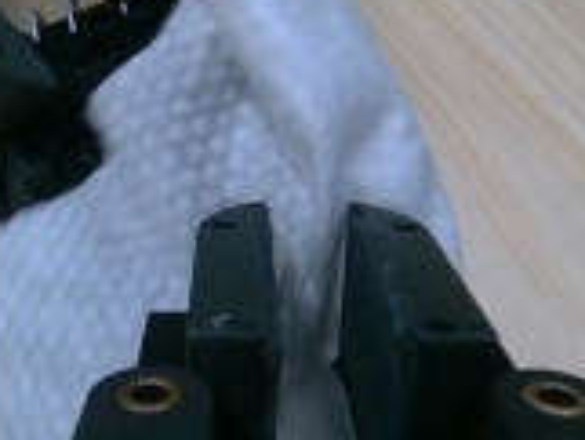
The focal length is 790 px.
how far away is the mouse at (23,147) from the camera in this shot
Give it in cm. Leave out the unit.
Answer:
13.3
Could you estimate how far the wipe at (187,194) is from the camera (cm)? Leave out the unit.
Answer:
11.4
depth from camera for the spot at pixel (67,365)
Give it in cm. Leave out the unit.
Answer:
11.1
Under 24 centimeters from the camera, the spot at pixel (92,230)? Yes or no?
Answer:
yes
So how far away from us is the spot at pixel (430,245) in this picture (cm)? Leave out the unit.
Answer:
9.1
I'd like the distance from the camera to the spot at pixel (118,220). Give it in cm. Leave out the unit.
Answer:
11.4
